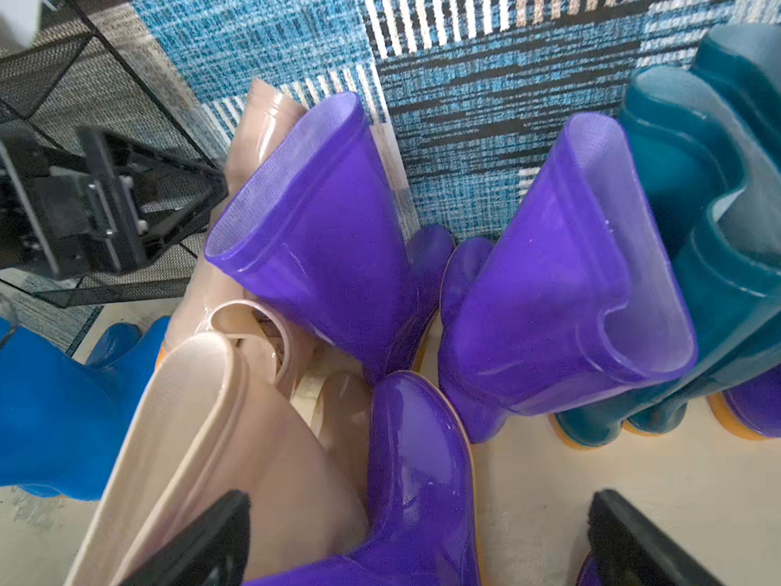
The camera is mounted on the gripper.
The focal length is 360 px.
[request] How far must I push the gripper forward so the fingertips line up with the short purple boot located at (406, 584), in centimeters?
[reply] Approx. 6.4 centimeters
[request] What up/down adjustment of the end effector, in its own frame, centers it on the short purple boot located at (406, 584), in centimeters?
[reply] Down: 14.8 centimeters
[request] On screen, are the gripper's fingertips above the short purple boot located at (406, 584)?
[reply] Yes
